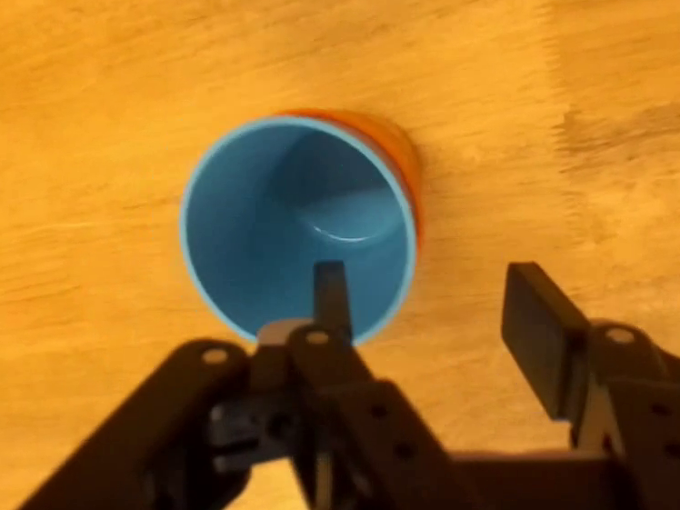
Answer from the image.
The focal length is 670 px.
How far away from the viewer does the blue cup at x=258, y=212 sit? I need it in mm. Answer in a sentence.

The estimated depth of the blue cup at x=258, y=212 from the camera is 280 millimetres.

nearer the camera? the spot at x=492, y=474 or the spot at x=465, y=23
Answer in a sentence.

Of the spot at x=465, y=23 and the spot at x=492, y=474, the one nearer the lens is the spot at x=492, y=474.

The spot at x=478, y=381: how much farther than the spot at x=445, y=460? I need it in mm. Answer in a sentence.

The camera's distance to the spot at x=478, y=381 is greater than its distance to the spot at x=445, y=460 by 241 millimetres.

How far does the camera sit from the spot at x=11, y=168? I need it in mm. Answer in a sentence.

Looking through the camera, the spot at x=11, y=168 is about 355 millimetres away.

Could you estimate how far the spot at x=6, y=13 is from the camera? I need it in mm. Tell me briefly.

The camera depth at the spot at x=6, y=13 is 325 millimetres.

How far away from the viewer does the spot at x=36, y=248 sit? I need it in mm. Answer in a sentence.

The z-distance from the camera to the spot at x=36, y=248 is 368 millimetres.

